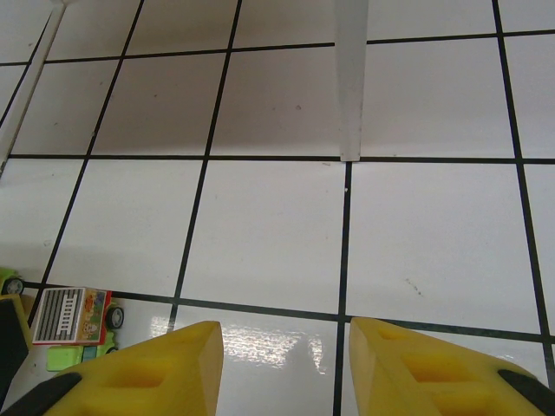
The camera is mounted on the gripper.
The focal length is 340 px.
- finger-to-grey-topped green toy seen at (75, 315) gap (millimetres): 139
